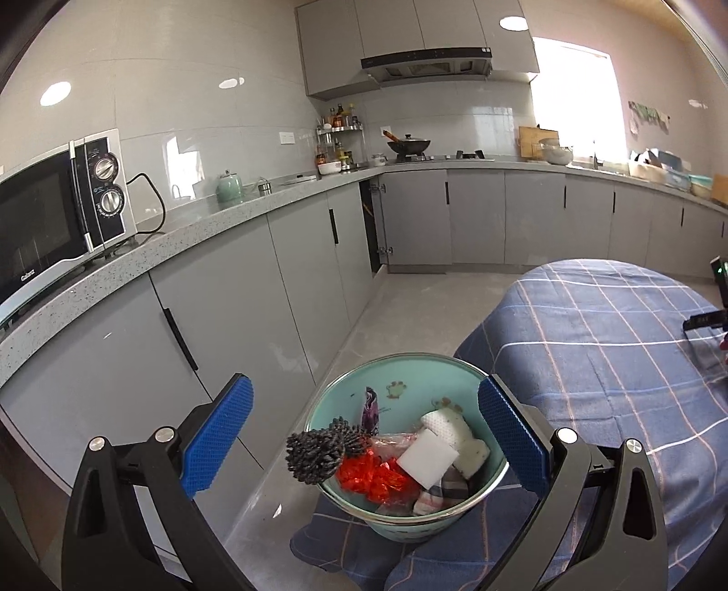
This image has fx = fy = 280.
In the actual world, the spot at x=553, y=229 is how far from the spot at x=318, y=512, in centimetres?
195.8 centimetres

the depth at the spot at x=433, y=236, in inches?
72.3 inches

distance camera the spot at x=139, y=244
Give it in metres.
0.394 metres

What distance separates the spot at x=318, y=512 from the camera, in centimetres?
36.2 centimetres

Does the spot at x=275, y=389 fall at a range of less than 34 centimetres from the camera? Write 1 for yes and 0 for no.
0

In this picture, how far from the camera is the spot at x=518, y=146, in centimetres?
178.1 centimetres

